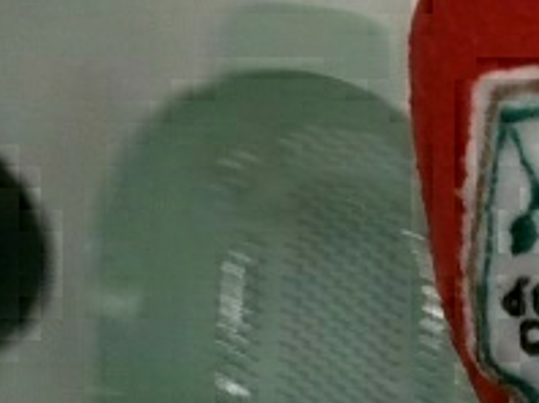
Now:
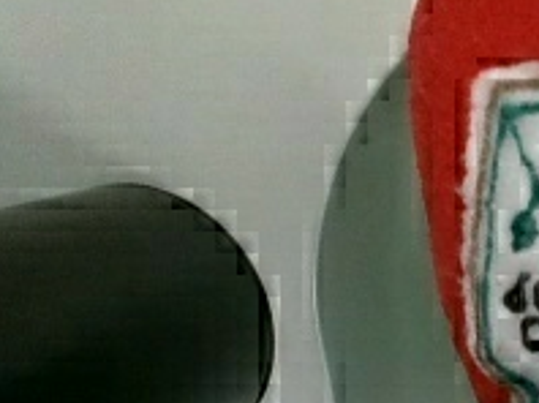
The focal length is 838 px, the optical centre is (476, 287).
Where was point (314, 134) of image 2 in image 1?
out of view
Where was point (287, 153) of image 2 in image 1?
out of view
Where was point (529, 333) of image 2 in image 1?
moved
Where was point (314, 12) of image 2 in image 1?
out of view
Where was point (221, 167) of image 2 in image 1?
out of view
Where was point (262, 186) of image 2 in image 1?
out of view
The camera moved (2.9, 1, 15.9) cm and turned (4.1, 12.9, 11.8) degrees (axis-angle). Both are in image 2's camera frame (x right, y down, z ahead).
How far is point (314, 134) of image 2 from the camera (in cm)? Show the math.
Match in image 1: out of view, so can't triangulate
Estimated depth ≈ 26.0 cm
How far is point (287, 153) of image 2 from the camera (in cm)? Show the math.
Match in image 1: out of view, so can't triangulate
Estimated depth ≈ 26.1 cm
